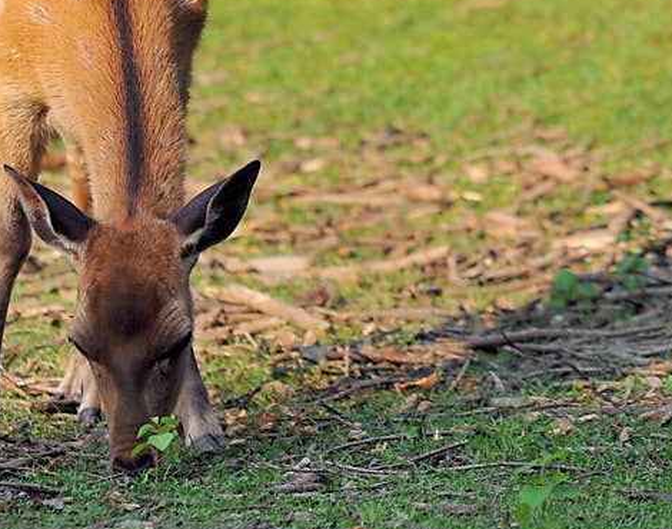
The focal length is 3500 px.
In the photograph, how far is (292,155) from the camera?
18.9 meters

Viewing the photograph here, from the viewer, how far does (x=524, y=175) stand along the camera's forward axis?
711 inches

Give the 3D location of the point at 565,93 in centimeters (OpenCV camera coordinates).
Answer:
(132, -99, 2016)

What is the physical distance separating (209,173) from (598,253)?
2.88m

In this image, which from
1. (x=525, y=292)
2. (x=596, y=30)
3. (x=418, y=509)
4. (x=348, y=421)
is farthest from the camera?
(x=596, y=30)

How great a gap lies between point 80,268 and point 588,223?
5974 mm

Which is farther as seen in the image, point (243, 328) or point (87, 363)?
point (243, 328)

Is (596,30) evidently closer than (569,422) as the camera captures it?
No

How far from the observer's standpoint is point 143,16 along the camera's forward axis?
12282mm

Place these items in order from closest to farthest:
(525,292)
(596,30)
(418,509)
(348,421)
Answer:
1. (418,509)
2. (348,421)
3. (525,292)
4. (596,30)

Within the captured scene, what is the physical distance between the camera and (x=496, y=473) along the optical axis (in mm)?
11624

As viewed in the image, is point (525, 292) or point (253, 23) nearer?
point (525, 292)

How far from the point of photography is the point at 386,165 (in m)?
18.6

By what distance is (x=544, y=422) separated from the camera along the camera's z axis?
12609 mm

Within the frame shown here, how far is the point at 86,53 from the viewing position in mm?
12086

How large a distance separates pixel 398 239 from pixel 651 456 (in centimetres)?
510

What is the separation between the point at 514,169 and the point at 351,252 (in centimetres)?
189

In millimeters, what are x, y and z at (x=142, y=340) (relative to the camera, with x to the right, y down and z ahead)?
(-610, 241, 11006)

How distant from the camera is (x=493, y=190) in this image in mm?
17786

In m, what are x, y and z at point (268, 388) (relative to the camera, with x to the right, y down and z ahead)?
(-0.27, 0.48, 13.68)

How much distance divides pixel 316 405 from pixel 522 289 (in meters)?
2.62

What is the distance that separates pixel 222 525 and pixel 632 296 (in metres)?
4.93

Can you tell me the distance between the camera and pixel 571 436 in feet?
40.2
